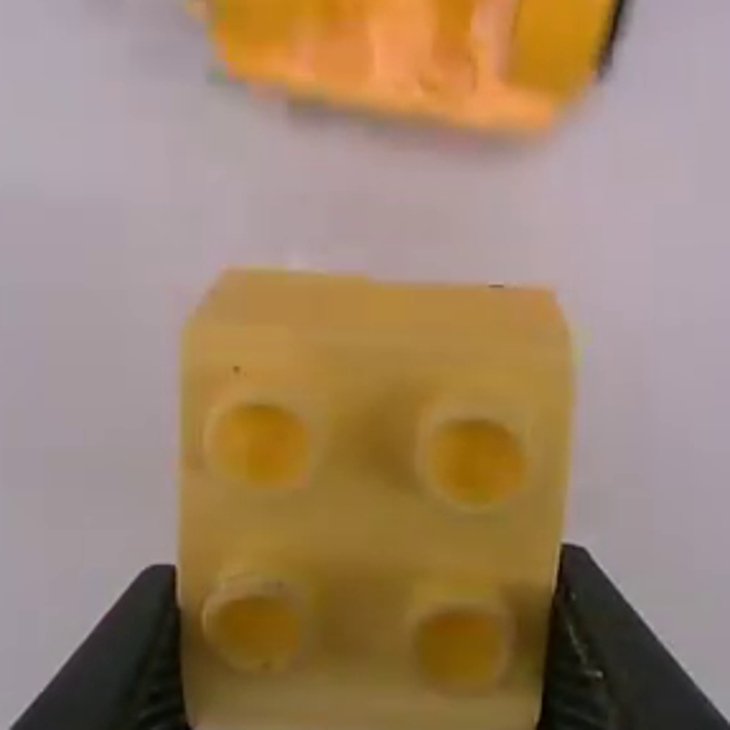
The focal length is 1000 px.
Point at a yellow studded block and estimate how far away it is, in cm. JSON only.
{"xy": [375, 428], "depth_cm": 8.1}
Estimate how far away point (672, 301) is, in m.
0.160
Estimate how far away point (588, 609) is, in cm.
7.8
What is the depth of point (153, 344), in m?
0.166
